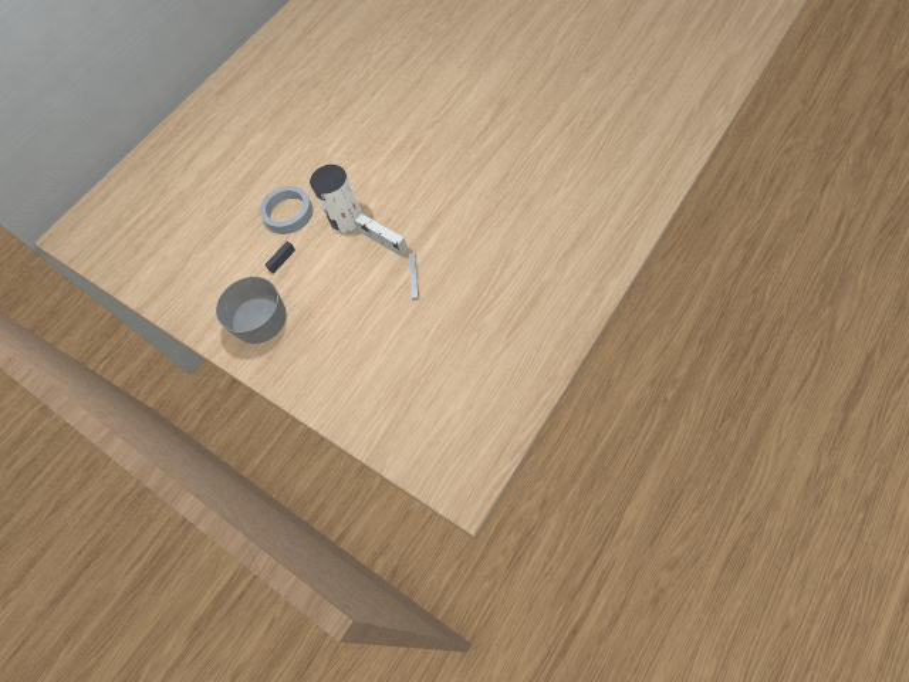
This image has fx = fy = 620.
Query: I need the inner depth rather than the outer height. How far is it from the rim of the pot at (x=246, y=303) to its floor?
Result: 0.05 m
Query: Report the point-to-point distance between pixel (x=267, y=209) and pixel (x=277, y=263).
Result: 0.13 m
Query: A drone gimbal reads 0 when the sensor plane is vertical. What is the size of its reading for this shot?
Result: 62 degrees
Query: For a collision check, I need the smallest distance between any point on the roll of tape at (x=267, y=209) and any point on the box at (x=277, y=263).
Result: 0.03 m
